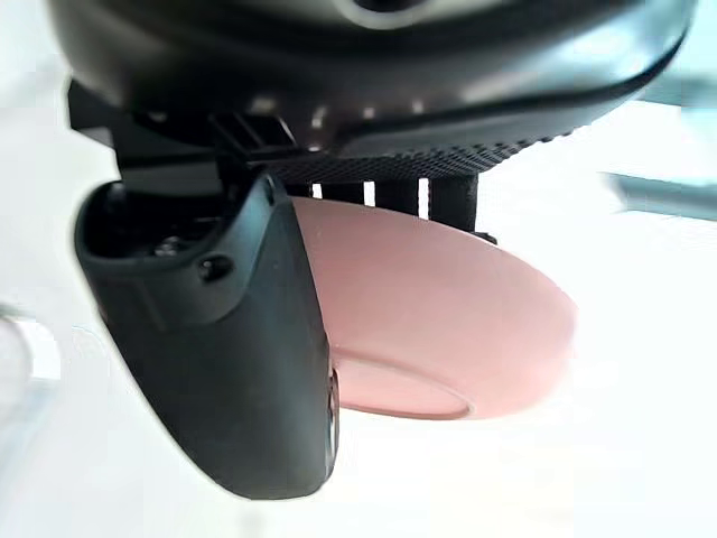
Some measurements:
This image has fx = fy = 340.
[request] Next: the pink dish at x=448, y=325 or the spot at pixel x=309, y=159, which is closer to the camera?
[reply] the spot at pixel x=309, y=159
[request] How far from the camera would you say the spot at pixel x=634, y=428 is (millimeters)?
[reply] 655mm
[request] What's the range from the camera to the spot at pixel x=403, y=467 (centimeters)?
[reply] 52cm
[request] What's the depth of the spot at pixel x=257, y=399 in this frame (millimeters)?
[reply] 61mm
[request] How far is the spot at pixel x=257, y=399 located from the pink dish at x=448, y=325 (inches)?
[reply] 2in
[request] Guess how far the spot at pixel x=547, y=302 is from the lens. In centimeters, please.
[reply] 9cm
